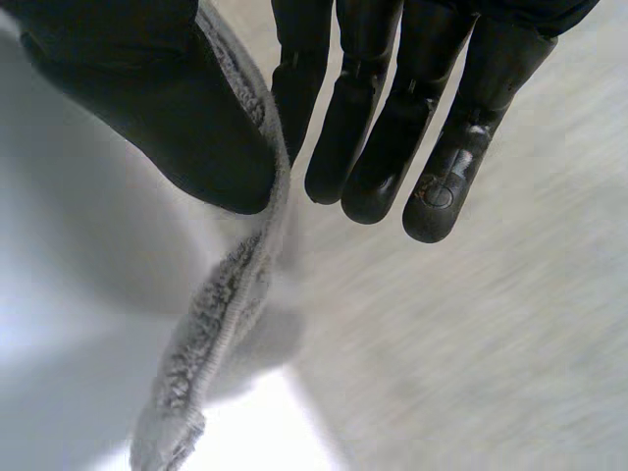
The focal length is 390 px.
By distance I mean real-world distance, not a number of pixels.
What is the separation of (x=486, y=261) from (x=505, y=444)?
0.862 ft

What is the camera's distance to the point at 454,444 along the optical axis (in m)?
0.566

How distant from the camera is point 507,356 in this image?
1.837 ft

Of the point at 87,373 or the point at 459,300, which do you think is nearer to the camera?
the point at 87,373

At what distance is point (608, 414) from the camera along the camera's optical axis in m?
0.524

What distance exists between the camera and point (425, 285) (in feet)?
1.955

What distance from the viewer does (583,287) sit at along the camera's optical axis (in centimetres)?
54.3

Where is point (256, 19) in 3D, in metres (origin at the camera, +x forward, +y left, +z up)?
(0.713, 0.100, 0.396)

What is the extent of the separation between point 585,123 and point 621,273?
21.9 cm

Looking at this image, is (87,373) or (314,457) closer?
(87,373)

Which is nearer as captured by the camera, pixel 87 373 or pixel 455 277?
pixel 87 373

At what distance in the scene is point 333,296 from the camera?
629mm

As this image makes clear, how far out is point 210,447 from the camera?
426 millimetres

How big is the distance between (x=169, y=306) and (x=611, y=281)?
602 mm

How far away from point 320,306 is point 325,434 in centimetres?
20.1

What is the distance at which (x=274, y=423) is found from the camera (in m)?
0.564

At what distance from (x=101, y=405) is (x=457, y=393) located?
1.556 feet

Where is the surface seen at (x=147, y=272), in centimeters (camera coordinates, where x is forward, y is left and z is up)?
(48.9, 20.7, -5.1)

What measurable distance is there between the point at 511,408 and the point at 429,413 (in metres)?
0.116

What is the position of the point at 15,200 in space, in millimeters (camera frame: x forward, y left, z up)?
(365, 281, 30)

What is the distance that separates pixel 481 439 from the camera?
558mm
